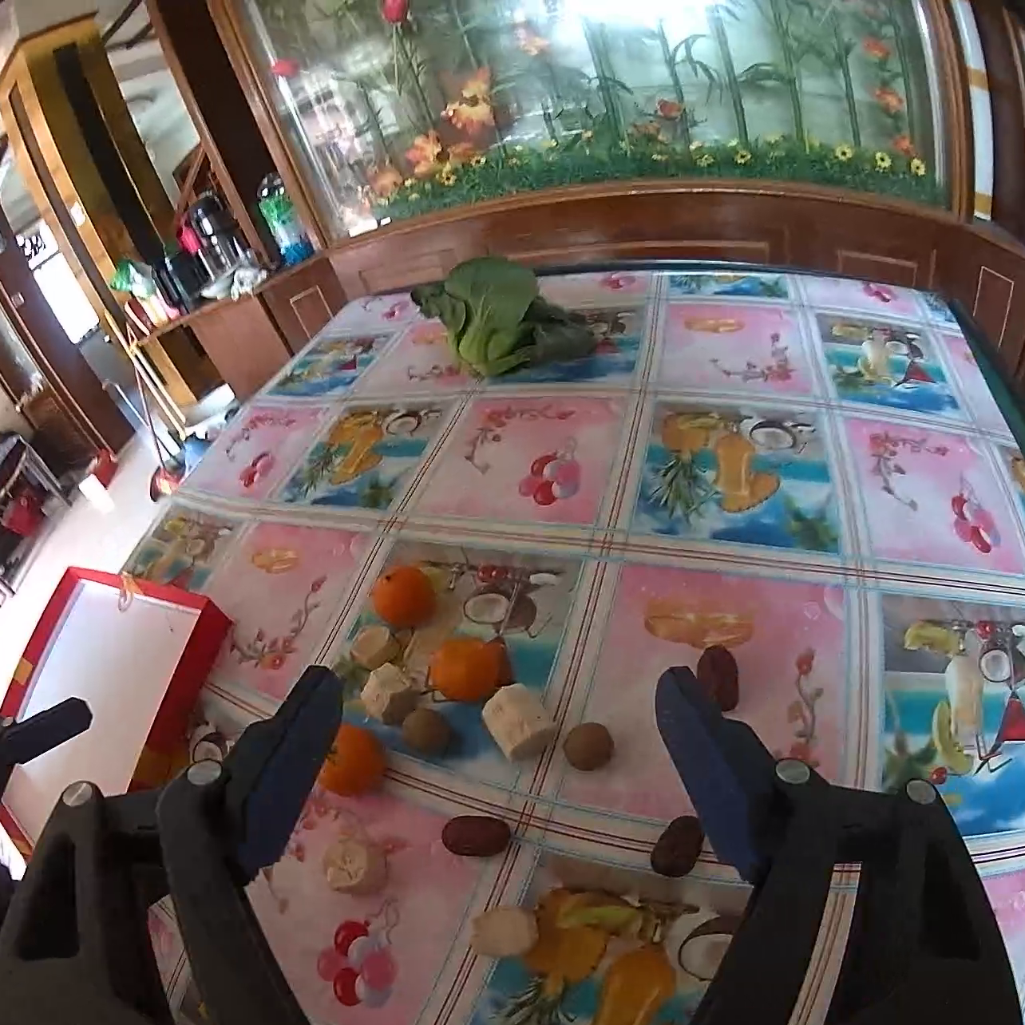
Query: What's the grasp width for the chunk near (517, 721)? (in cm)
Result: Roughly 2.5 cm
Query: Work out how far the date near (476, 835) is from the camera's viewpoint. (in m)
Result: Roughly 0.175 m
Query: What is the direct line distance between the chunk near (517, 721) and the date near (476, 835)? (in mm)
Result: Roughly 52 mm
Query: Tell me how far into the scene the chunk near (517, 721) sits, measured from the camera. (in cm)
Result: Roughly 19.5 cm
